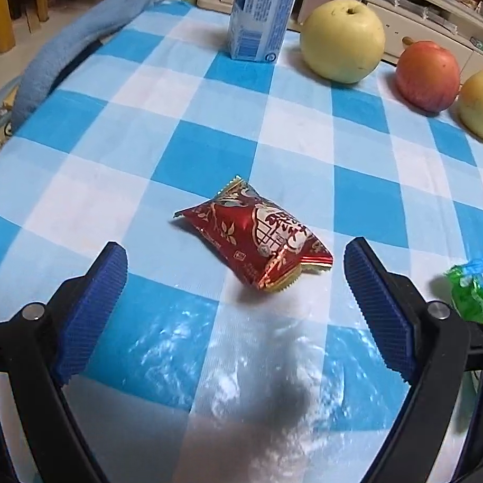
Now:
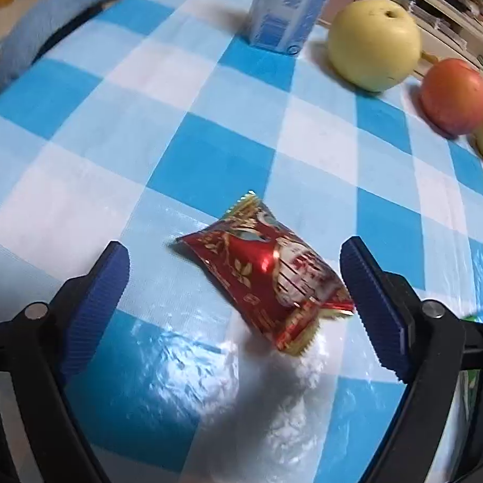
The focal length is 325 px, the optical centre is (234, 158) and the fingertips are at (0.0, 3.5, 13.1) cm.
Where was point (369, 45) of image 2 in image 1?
[334, 42]
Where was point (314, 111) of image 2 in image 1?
[291, 107]
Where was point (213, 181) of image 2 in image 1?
[205, 170]
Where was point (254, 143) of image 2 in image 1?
[239, 138]
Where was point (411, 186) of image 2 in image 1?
[389, 161]
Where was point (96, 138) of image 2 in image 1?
[107, 147]
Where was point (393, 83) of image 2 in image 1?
[365, 72]
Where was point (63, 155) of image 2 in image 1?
[82, 163]
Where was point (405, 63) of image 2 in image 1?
[371, 52]
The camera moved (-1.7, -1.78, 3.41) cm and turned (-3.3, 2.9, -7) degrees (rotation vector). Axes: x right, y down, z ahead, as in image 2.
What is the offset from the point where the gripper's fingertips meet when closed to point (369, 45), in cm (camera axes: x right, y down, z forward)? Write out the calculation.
Same point in image 1: (334, 42)
Lens distortion: too large to triangulate
Estimated depth ~ 22.6 cm
Right of the camera ~ 10.5 cm
Down from the camera ~ -8.8 cm
From the fingertips = (right, down, depth) - fingertips = (10.5, -8.8, 22.6) - (0.0, 3.5, 13.1) = (10.5, -12.3, 9.5) cm
Would closing now pinch that exact spot? no
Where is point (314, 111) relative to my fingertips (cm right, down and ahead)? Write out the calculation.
Same point in image 1: (291, 107)
Lens distortion: small
Without the rotation = (291, 107) rotated by (3.3, -2.9, 7) degrees = (282, 95)
Parallax in x = 282 - 314 = -32 px
Pixels from centre = 282 - 234 = 48 px
Depth = (focal length * move right - pixels from centre * move ahead) / parallax = (325 * (-1.7) - 48 * 3.41) / (-32) = (-552.5 - 163.68) / (-32) = -716.18 / (-32) = 22.4 cm
Right of the camera = (x - centre x) * depth / focal length = (314 - 234) * 22.4 / 325 = 5.5 cm
Down from the camera = (y - centre y) * depth / focal length = (111 - 158) * 22.4 / 325 = -3.2 cm
From the fingertips = (right, down, depth) - fingertips = (5.5, -3.2, 22.4) - (0.0, 3.5, 13.1) = (5.5, -6.7, 9.3) cm
Would closing now pinch that exact spot? no
